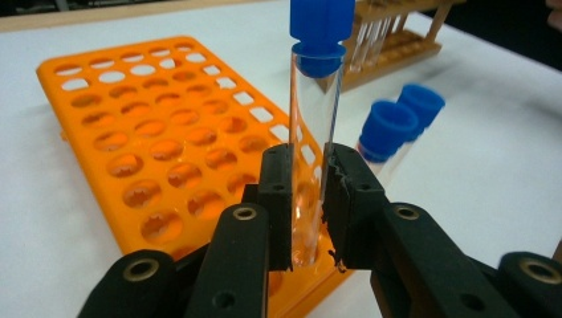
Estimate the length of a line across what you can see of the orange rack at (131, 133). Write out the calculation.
Physical span ≈ 12.2 cm
Opposite edges: (85, 173), (253, 88)
Span in the image = √((253 − 85)² + (173 − 88)²) = 188 px
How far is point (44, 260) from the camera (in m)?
0.159
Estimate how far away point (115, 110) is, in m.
0.181
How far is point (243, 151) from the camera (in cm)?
17.2
